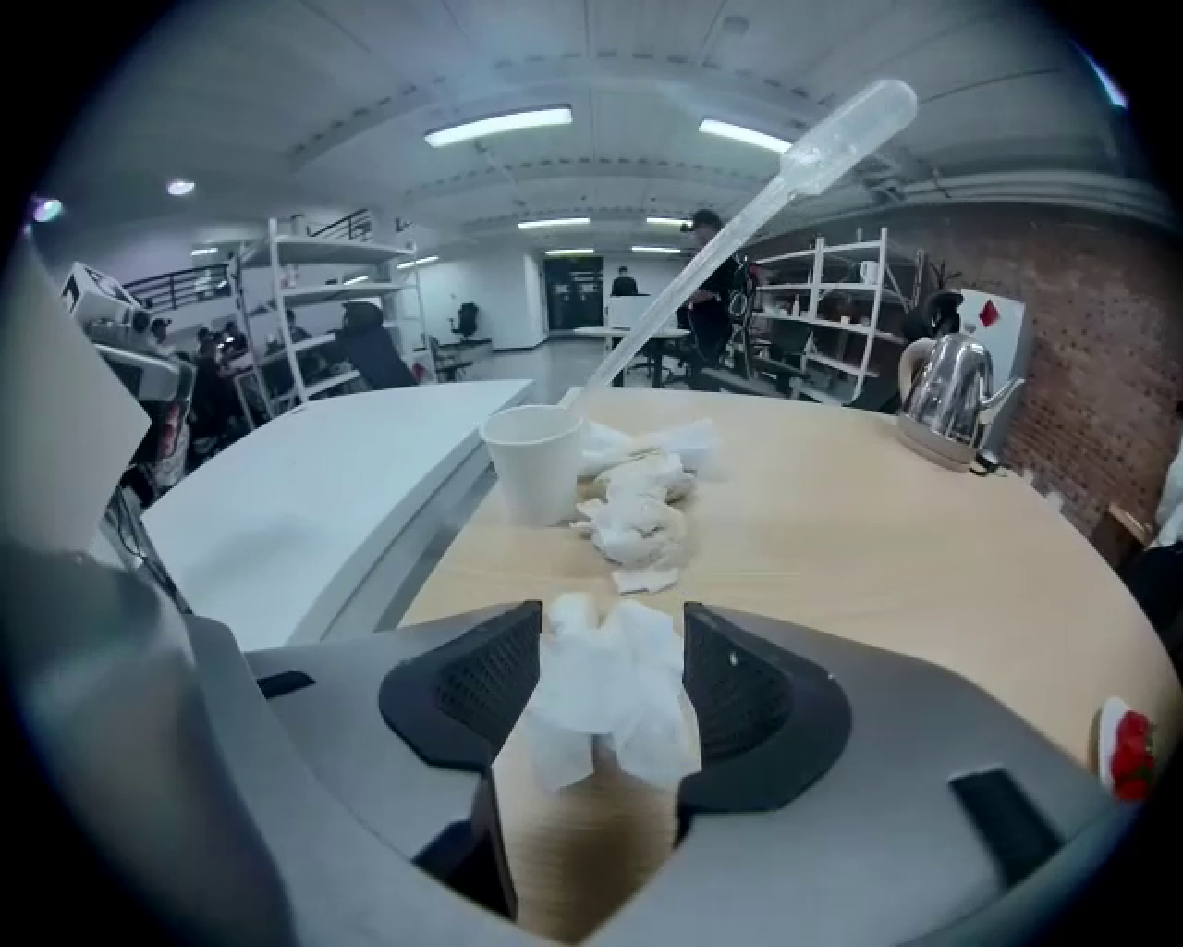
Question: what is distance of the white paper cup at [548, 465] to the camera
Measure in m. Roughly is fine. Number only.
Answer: 0.18

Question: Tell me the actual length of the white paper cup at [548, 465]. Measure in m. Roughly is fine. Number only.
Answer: 0.09

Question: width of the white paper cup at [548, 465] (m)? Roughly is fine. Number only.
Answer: 0.06

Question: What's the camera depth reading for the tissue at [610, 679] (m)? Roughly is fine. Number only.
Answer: 0.11

